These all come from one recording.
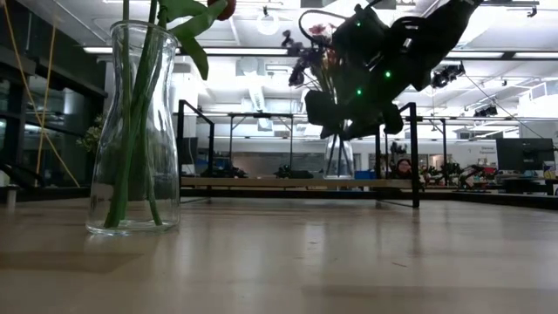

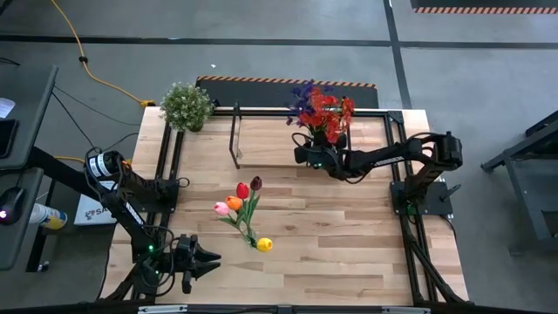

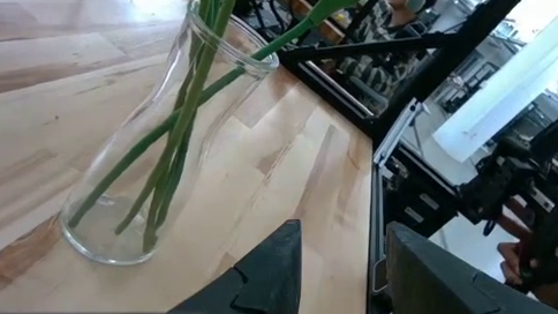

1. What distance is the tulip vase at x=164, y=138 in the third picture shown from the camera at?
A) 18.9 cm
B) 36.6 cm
A)
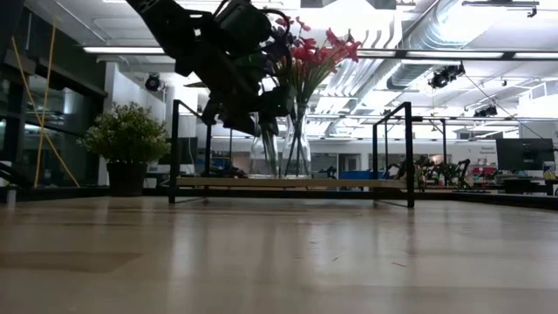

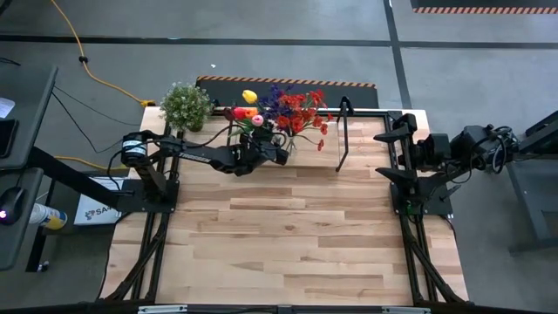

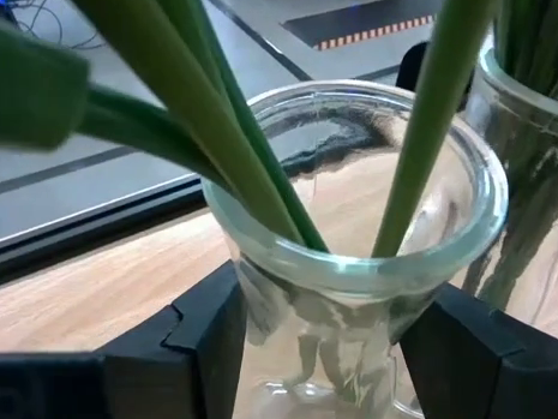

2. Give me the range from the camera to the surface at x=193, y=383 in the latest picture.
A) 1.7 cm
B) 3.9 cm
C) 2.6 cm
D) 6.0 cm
D)
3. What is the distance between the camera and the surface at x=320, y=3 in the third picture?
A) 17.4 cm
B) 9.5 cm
A)
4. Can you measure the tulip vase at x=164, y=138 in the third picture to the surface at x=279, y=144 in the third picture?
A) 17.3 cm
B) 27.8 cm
B)
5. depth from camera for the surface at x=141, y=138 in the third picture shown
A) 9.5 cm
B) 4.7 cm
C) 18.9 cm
C)
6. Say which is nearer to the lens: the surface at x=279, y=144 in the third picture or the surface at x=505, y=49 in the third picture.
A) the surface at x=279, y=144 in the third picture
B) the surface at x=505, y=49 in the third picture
A)
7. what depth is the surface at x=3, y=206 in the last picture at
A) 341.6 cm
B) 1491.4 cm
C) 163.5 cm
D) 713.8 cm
C)
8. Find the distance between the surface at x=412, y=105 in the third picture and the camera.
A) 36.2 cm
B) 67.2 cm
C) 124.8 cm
B)
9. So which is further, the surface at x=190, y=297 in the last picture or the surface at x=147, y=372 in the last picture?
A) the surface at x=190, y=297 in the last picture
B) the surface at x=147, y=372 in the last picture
A)
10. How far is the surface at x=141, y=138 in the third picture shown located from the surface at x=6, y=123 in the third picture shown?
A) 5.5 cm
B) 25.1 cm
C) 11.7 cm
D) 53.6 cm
C)
